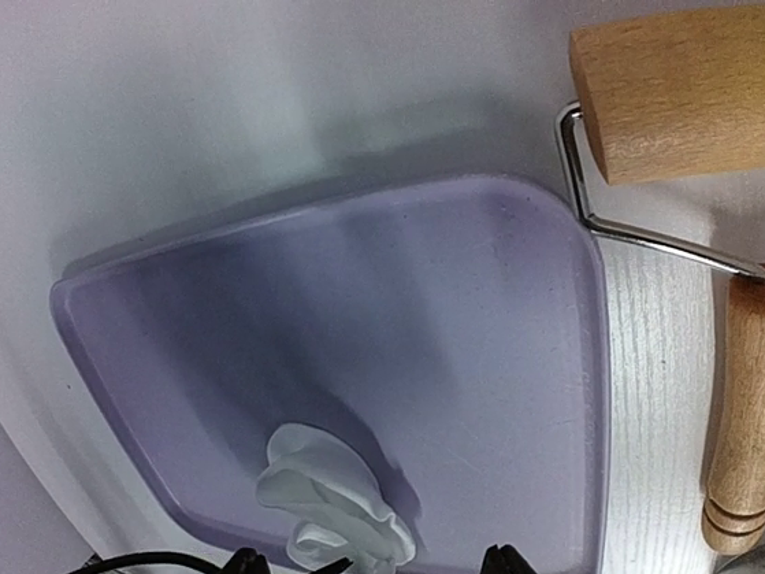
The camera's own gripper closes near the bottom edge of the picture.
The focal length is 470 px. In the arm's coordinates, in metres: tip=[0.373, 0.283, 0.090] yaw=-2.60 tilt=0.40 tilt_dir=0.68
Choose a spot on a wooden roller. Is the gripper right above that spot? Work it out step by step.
Wooden roller: pixel (705, 89)
Where the gripper would land: (481, 358)
Offset right in the picture ≈ 0.048 m
Offset up in the picture ≈ 0.098 m
Picture right, in the arm's axes = (cos(yaw), sin(yaw)) = (cos(-2.60), sin(-2.60)) = (-0.857, -0.516)
Picture up, in the arm's axes = (-sin(yaw), cos(yaw)) = (0.516, -0.857)
Move = offset right × picture right + offset up × picture up = 0.048 × (-0.857, -0.516) + 0.098 × (0.516, -0.857) = (0.009, -0.109) m
Target = tip + move = (0.373, 0.283) + (0.009, -0.109) = (0.382, 0.174) m
Length of the move = √(0.009² + (-0.109)²) = 0.109 m
Lined up (within 0.02 m)? 0.109 ≥ 0.02, so no
